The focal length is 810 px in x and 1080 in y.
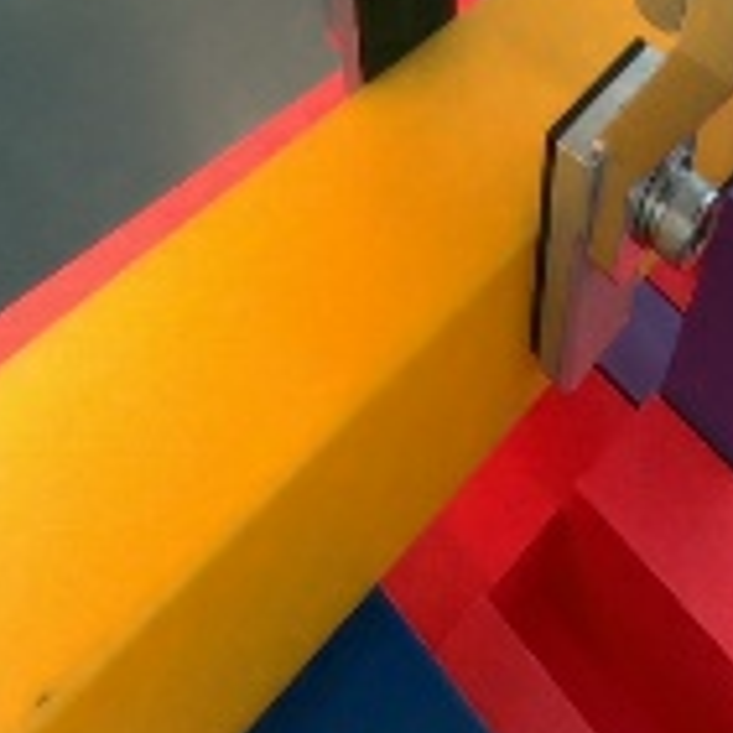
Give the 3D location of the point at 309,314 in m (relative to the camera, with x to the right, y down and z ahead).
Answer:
(-0.007, -0.005, 0.108)

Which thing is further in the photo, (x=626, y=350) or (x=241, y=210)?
(x=626, y=350)

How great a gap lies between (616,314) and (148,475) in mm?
76

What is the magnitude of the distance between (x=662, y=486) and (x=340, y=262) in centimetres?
12.5

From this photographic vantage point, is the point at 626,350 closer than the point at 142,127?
Yes

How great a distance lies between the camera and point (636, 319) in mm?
241

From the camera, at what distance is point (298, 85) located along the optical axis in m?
0.359

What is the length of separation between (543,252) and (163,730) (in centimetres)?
7.0

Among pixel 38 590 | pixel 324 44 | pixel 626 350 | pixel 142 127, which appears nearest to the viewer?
pixel 38 590

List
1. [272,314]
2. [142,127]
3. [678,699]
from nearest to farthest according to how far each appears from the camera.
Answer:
[272,314] < [678,699] < [142,127]

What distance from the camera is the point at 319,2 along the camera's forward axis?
1.269 feet

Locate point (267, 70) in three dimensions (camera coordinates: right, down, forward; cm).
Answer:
(-4.2, -9.7, 36.4)

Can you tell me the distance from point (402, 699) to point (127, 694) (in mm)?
47

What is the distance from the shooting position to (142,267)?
0.112m

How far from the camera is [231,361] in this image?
0.342 feet

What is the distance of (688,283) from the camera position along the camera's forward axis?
249 millimetres

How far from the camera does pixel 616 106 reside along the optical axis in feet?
0.353

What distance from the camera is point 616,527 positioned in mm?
197

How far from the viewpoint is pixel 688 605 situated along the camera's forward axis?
0.612 feet

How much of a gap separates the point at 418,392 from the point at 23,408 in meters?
0.049

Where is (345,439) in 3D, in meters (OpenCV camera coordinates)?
(-0.002, 0.007, 0.102)

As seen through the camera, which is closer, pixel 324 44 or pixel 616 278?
pixel 616 278

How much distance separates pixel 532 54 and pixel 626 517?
0.324 ft
